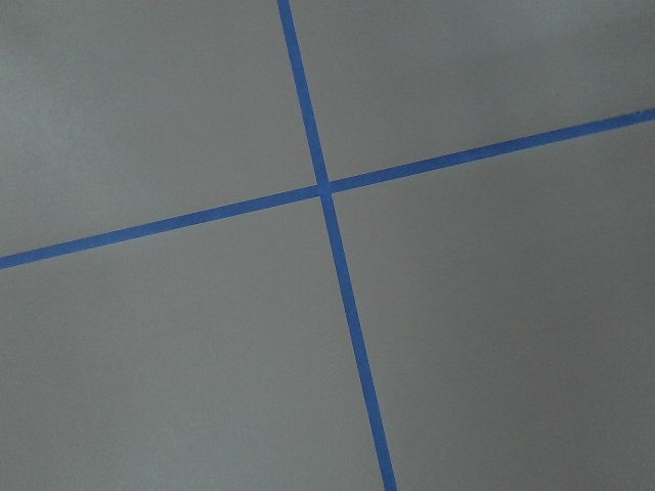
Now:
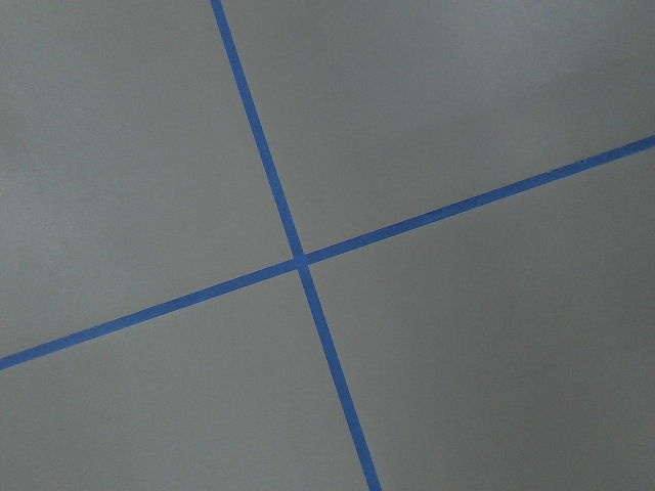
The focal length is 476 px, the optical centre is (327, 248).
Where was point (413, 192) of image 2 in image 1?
[453, 127]
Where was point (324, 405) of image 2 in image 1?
[334, 339]
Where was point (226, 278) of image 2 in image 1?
[243, 198]
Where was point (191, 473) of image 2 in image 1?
[191, 393]
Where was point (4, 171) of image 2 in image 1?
[11, 57]
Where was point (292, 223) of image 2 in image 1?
[319, 146]
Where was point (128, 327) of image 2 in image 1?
[135, 239]
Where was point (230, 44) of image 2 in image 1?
out of view
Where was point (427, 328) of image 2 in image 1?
[450, 272]
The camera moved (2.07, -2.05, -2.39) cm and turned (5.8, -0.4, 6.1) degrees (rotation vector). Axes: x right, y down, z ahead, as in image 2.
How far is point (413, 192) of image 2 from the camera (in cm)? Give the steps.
Same point in image 1: (453, 127)
Lens distortion: small
Without the rotation = (453, 127) rotated by (-5.8, 0.4, -6.1) degrees = (443, 164)
Disparity in x = 443 - 413 = 30 px
Pixels from centre = 443 - 327 = 116 px
Depth = (focal length × move right - pixels from centre × move ahead) / disparity = (476 × 2.07 - 116 × (-2.39)) / 30 = (985.32 - (-277.24)) / 30 = 1262.56 / 30 = 42.1 cm
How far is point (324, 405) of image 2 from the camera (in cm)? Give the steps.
Same point in image 1: (334, 339)
Lens distortion: small
Without the rotation = (334, 339) rotated by (-5.8, 0.4, -6.1) degrees = (350, 389)
Disparity in x = 350 - 324 = 26 px
Pixels from centre = 350 - 327 = 23 px
Depth = (focal length × move right - pixels from centre × move ahead) / disparity = (476 × 2.07 - 23 × (-2.39)) / 26 = (985.32 - (-54.97)) / 26 = 1040.29 / 26 = 40.0 cm
